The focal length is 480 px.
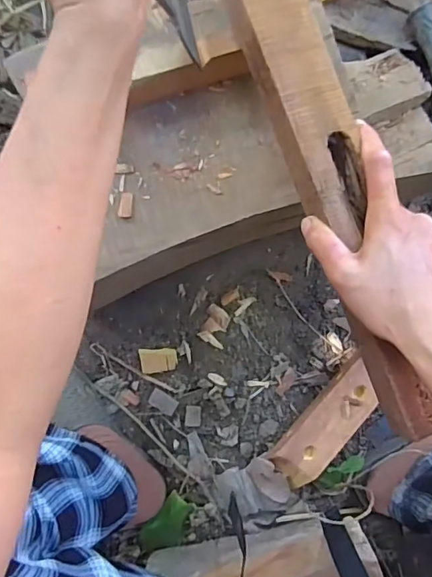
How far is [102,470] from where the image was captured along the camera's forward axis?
0.46 metres

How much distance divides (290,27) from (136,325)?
37.9 centimetres

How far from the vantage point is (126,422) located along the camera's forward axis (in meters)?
0.61

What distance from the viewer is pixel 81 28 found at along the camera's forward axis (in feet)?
0.69

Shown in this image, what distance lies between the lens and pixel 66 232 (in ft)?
0.76

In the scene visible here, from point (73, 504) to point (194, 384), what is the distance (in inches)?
7.73

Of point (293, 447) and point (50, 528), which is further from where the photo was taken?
point (293, 447)

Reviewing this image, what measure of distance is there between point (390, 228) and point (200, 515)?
0.43 meters

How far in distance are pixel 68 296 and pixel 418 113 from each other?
43.5 cm

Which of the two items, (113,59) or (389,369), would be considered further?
(389,369)

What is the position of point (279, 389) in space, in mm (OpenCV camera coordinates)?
(79, 121, 583)

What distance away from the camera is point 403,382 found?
12.94 inches

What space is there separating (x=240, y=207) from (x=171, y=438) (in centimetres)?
32.1

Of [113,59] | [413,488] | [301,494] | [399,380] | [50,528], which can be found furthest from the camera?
[301,494]

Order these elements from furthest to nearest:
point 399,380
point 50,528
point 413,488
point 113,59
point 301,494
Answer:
1. point 301,494
2. point 413,488
3. point 50,528
4. point 399,380
5. point 113,59

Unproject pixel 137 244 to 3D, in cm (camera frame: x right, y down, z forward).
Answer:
(-6.6, -3.8, 42.1)

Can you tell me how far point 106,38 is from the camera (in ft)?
0.72

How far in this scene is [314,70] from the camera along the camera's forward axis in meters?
0.33

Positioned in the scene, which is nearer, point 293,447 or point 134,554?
point 293,447

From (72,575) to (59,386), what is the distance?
0.17m

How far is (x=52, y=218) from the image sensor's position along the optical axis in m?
0.23

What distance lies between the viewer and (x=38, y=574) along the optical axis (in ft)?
1.05

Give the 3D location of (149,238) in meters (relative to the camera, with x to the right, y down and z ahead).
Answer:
(-0.056, -0.044, 0.422)
